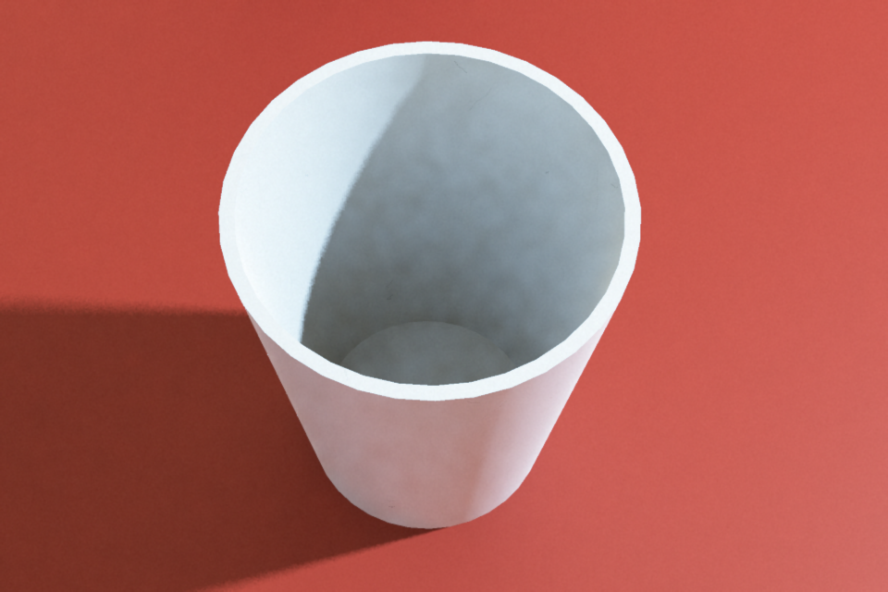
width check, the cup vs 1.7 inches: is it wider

yes

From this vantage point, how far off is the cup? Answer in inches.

That's 15.2 inches.

